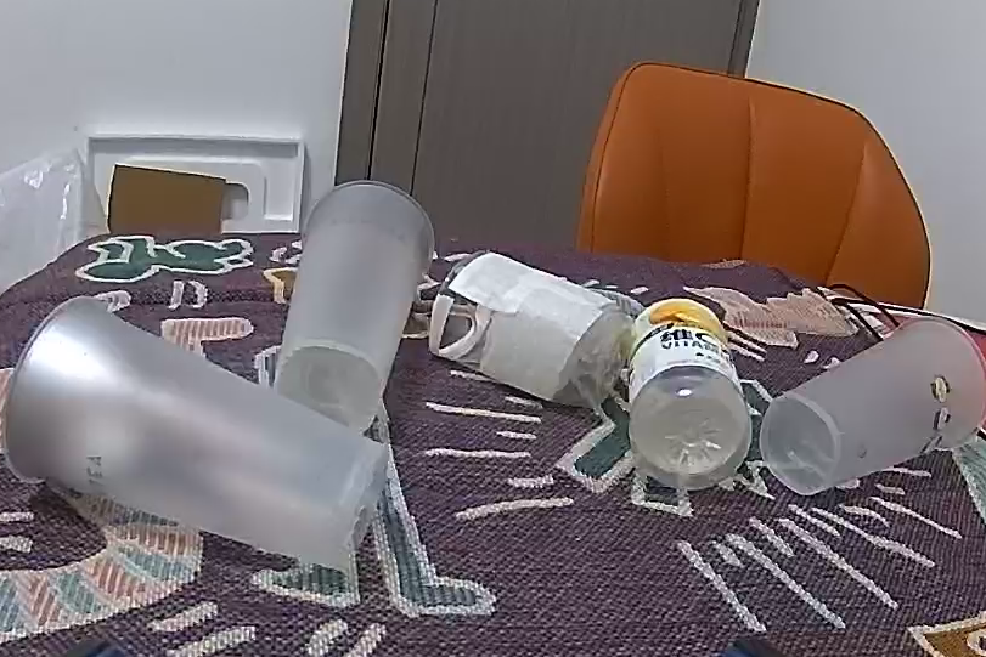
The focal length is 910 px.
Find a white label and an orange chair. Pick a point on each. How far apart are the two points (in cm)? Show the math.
White label: pixel (533, 324), depth: about 48.7 cm
Orange chair: pixel (754, 165), depth: about 100.8 cm
Gap in the image plane: about 42.7 cm
Depth gap = 100.8 - 48.7 = 52.1 cm
Total distance = sqrt(gap in the image plane^2 + depth gap^2) = sqrt(42.7^2 + 52.1^2) = 67.4 cm
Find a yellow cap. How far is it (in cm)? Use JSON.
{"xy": [680, 313], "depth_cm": 49.8}
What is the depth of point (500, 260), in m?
0.514
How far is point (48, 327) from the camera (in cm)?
34.6
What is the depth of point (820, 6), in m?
1.538
